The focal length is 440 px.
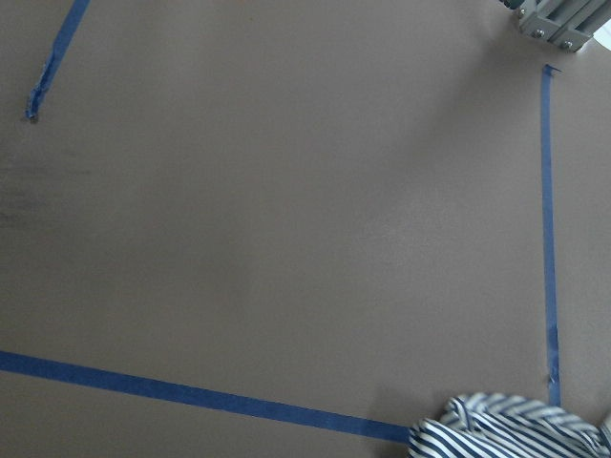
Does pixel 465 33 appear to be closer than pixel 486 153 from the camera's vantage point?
No

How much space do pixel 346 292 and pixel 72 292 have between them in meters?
0.171

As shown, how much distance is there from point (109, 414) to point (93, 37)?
10.10 inches

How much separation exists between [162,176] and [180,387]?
0.449 feet

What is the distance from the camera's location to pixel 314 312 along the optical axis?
0.963 feet

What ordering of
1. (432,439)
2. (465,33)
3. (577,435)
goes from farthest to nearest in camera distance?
(465,33), (577,435), (432,439)

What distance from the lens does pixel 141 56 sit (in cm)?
32.4

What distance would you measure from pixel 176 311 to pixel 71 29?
0.218m

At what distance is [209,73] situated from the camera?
334mm

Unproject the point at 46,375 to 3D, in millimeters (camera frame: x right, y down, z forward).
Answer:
(-144, 80, 246)

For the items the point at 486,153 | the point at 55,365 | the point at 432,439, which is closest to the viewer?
the point at 55,365

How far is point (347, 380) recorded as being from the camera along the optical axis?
284 mm

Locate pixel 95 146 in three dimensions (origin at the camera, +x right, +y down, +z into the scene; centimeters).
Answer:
(-13.9, -5.7, 29.4)

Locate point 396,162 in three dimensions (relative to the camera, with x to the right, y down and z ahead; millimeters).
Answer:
(71, -54, 348)

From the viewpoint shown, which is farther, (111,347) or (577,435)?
(577,435)

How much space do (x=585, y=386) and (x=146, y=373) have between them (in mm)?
304

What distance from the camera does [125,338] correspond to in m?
0.262

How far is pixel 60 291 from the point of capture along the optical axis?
0.262m

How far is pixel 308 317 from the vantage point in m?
0.291

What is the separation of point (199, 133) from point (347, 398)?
206 millimetres

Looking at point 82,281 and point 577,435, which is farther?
point 577,435

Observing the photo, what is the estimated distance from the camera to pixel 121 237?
0.917 ft

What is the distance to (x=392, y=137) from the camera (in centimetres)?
35.5
